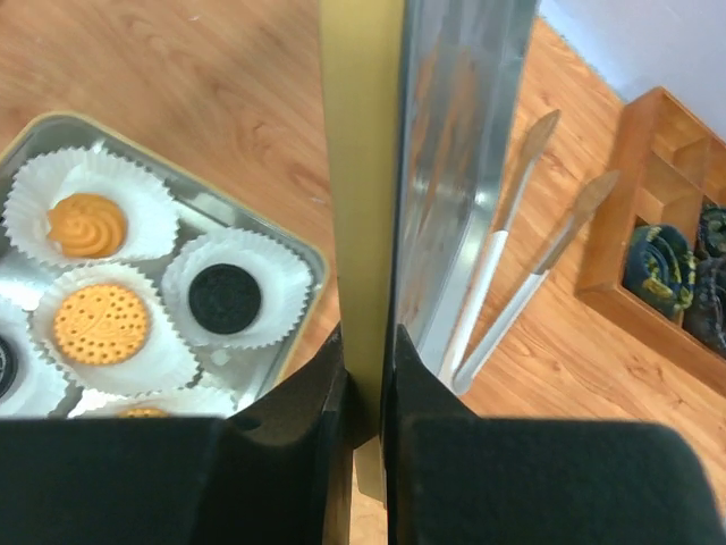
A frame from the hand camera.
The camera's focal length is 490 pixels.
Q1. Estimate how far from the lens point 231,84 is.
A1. approximately 37.5 cm

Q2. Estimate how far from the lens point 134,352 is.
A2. approximately 29.8 cm

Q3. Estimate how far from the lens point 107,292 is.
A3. approximately 29.7 cm

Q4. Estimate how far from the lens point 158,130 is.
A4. approximately 34.7 cm

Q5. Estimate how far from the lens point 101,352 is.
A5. approximately 29.1 cm

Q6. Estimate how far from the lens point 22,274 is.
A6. approximately 29.5 cm

